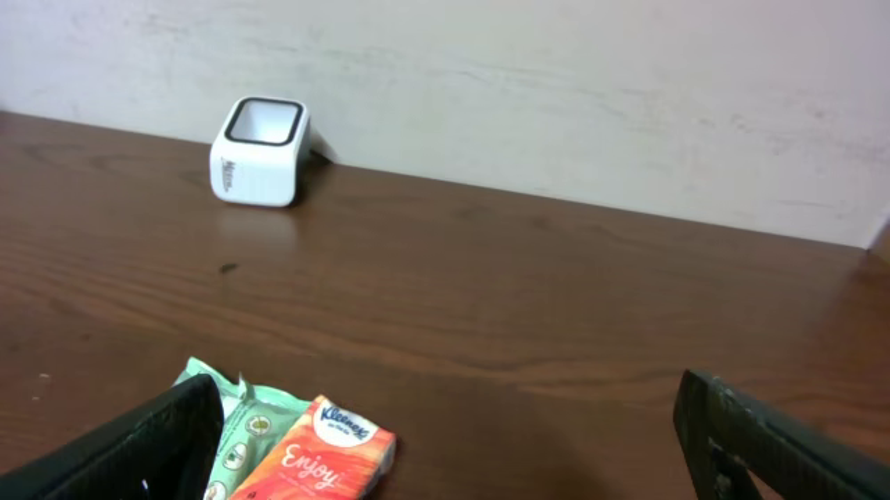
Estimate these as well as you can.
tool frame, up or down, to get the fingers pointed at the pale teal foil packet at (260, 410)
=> Down
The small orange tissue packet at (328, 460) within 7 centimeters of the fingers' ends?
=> No
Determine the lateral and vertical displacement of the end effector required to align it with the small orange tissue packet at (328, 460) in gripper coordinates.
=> 5.4 centimeters to the left, 11.1 centimeters down
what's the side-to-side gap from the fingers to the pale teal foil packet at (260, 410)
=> 9.6 centimeters to the left
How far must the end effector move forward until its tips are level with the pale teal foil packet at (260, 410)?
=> 10.8 centimeters
